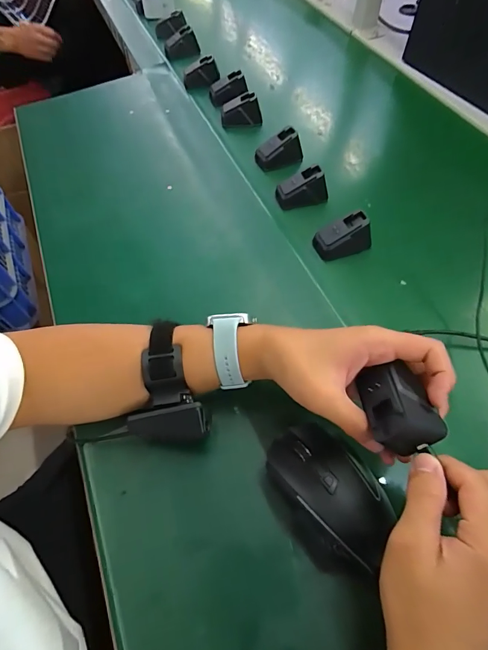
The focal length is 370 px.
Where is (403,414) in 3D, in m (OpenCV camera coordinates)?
(0.107, 0.060, 0.249)

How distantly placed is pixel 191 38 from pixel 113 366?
74.0cm

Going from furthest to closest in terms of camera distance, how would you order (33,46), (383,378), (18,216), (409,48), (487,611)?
1. (33,46)
2. (18,216)
3. (409,48)
4. (383,378)
5. (487,611)

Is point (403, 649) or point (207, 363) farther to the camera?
point (207, 363)

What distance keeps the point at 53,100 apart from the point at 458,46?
71.1 cm

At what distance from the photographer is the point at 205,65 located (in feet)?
2.248

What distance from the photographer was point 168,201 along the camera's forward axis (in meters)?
0.534

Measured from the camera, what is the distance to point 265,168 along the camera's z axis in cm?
56.6

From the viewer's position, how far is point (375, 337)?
0.276m

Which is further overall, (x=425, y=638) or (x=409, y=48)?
(x=409, y=48)

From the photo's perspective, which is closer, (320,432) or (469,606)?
(469,606)

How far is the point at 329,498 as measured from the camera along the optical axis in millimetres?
285

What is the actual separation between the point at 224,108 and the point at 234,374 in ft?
1.635

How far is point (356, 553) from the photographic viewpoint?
0.271 m

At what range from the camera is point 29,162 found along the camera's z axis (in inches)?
23.03

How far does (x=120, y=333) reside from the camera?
1.126ft

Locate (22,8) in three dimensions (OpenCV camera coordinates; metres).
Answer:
(-0.678, -0.972, 1.146)

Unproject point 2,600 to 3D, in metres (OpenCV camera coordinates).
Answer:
(-0.172, 0.197, 0.267)

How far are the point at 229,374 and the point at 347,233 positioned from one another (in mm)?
244

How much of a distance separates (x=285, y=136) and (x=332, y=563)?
1.730 ft

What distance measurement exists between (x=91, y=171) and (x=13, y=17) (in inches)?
40.09

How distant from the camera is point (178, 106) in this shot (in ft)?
2.173

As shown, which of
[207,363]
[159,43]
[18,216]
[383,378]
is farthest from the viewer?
[18,216]
